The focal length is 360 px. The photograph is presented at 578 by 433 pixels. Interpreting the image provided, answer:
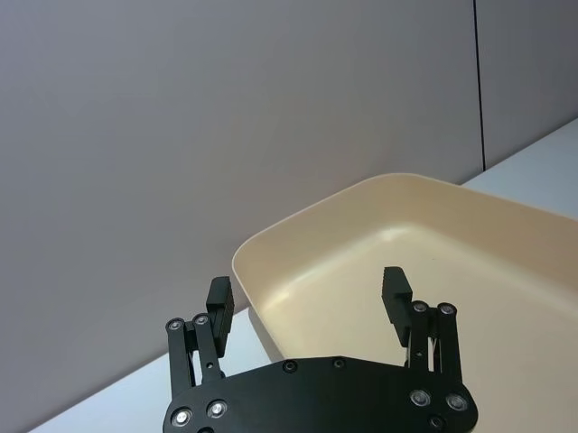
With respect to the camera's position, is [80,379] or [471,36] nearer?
[80,379]

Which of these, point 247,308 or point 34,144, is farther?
point 247,308

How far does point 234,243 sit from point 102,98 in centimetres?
18.8

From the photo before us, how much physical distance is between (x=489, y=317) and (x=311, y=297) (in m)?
0.17

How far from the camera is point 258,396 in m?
0.11

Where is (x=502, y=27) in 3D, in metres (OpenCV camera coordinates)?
(0.313, -0.278, 0.513)

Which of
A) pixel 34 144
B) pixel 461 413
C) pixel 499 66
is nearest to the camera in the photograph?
pixel 461 413

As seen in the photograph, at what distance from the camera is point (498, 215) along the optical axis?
33.8 centimetres

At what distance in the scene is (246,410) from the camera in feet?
0.35

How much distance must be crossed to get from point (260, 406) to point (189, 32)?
29.6cm

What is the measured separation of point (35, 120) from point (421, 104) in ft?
1.39

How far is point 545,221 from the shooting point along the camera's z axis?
0.982 feet

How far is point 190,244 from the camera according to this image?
368mm

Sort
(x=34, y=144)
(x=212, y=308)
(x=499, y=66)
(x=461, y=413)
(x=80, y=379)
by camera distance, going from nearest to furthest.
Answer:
(x=461, y=413), (x=212, y=308), (x=34, y=144), (x=80, y=379), (x=499, y=66)

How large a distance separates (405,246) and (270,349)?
0.20 metres

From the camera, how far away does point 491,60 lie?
51.9 centimetres

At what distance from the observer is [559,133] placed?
0.64m

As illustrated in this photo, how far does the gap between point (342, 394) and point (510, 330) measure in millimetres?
257

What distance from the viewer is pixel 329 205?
0.42 m

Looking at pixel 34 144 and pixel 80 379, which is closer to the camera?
pixel 34 144

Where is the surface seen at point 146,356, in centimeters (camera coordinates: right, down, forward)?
(-15.2, 14.9, 38.0)

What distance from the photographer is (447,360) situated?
0.441 ft

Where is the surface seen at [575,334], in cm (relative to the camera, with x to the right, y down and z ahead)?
(22.6, 9.1, 27.7)
